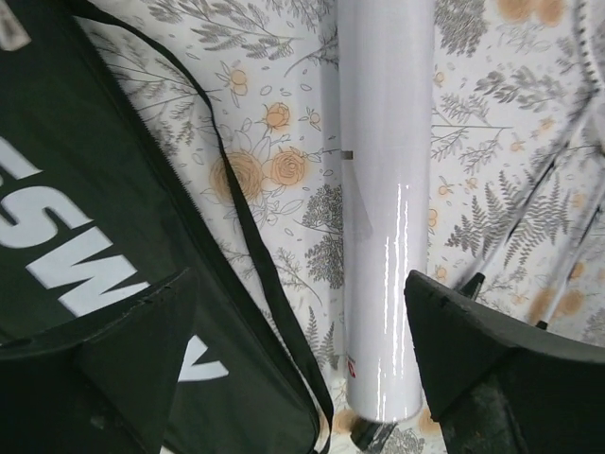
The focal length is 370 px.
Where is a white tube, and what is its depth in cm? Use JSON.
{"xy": [385, 35], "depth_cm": 23.1}
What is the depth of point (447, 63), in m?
0.311
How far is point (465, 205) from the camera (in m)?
0.346
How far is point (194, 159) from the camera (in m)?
0.265
